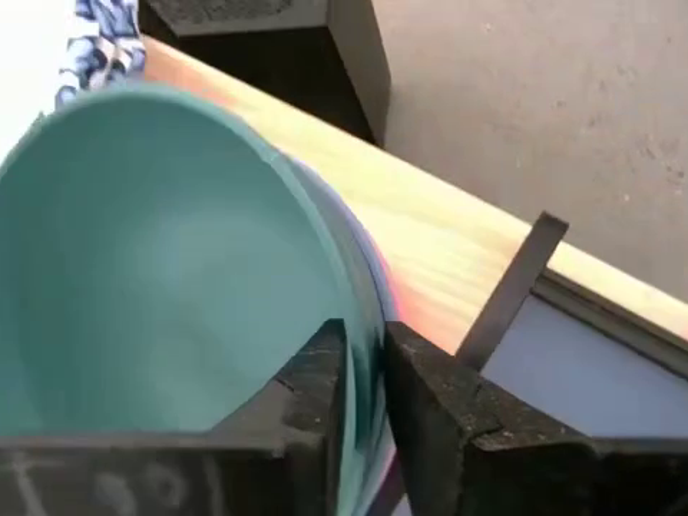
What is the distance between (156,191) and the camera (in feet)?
0.518

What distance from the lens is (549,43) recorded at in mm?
1229

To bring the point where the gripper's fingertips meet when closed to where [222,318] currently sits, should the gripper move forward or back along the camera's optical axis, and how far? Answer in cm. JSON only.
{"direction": "forward", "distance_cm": 6.1}

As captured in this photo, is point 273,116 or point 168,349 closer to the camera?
point 168,349

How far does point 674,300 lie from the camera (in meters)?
0.324

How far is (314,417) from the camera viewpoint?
0.063m

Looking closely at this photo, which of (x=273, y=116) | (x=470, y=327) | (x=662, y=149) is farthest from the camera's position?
(x=662, y=149)

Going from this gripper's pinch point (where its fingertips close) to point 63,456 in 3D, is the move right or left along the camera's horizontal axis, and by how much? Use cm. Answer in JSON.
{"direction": "left", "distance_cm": 2.5}

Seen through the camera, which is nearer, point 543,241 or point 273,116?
point 543,241

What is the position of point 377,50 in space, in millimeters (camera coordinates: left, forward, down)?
(-78, 1113, -494)

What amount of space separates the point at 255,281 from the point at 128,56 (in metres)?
0.142

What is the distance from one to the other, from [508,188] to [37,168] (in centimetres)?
114.9

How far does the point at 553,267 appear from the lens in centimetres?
33.6

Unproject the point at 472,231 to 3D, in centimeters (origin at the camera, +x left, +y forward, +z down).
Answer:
(-5.5, 20.6, -1.2)

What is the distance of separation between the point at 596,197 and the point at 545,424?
3.963 feet

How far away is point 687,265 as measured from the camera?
1047 millimetres

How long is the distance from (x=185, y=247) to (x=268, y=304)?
38 mm

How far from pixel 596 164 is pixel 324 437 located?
125.5 centimetres

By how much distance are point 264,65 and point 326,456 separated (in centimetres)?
87.8

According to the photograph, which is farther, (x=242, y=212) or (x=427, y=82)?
(x=427, y=82)

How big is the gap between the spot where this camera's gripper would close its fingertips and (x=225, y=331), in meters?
0.078

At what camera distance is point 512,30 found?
1261 millimetres

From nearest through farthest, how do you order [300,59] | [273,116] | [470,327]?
[470,327] → [273,116] → [300,59]

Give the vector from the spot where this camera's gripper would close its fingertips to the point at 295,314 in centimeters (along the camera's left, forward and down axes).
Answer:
(2.1, 5.0, 0.1)

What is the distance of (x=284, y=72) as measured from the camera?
86.2 cm

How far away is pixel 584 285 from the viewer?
1.088 ft

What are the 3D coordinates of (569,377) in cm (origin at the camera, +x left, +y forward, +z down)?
(-15.8, 33.4, 8.4)
